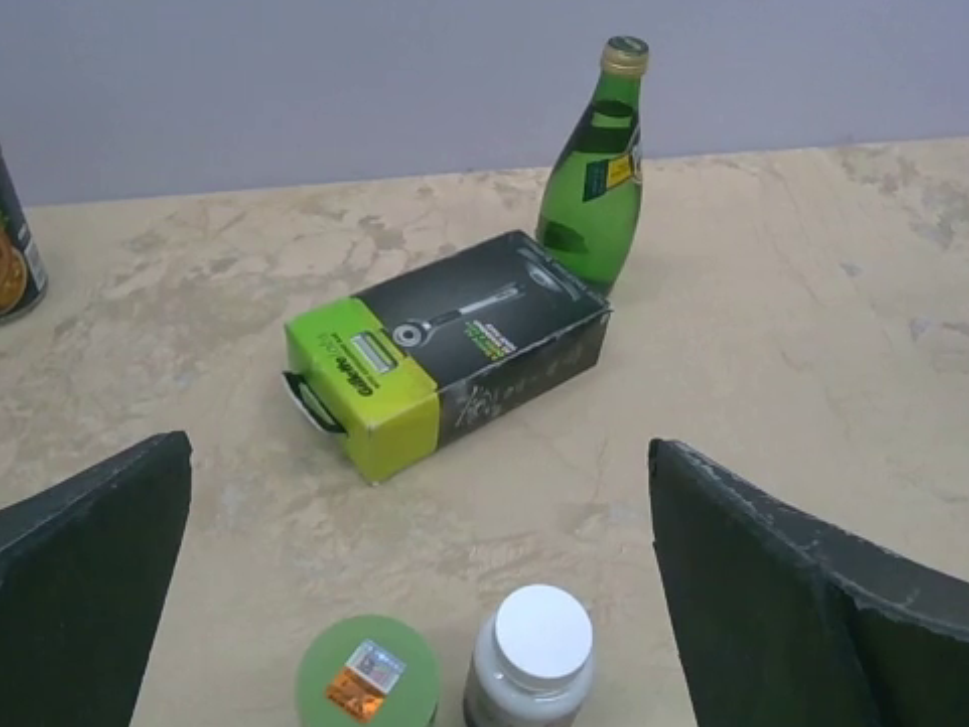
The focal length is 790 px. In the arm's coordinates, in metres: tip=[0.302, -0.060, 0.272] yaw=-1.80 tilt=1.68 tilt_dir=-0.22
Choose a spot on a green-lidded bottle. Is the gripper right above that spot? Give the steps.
Green-lidded bottle: at (369, 711)
Spot straight below the gripper: below the image
Error right in the image: about -0.013 m
Error up in the image: about 0.015 m
Image right, in the arm's axes = (cos(yaw), sin(yaw)) = (cos(-1.80), sin(-1.80)) = (-0.227, -0.974)
Image up, in the arm's axes = (-sin(yaw), cos(yaw)) = (0.974, -0.227)
Move = error right * image right + error up * image up = -0.013 * (-0.227, -0.974) + 0.015 * (0.974, -0.227) = (0.018, 0.009) m
Target = tip + move = (0.302, -0.060) + (0.018, 0.009) = (0.320, -0.051) m
Distance to move = sqrt(0.018^2 + 0.009^2) = 0.02012 m
Lined up (within 0.02 m)? 0.02012 >= 0.02, so no
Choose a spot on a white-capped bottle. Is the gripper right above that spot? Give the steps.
White-capped bottle: at (532, 673)
Spot straight below the gripper: below the image
Error right in the image: about 0.046 m
Error up in the image: about 0.040 m
Image right, in the arm's axes = (cos(yaw), sin(yaw)) = (cos(-1.80), sin(-1.80)) = (-0.227, -0.974)
Image up, in the arm's axes = (-sin(yaw), cos(yaw)) = (0.974, -0.227)
Move = error right * image right + error up * image up = 0.046 * (-0.227, -0.974) + 0.040 * (0.974, -0.227) = (0.029, -0.054) m
Target = tip + move = (0.302, -0.060) + (0.029, -0.054) = (0.331, -0.114) m
Distance to move = sqrt(0.029^2 + (-0.054)^2) = 0.061 m
Lined up (within 0.02 m)? 0.061 >= 0.02, so no
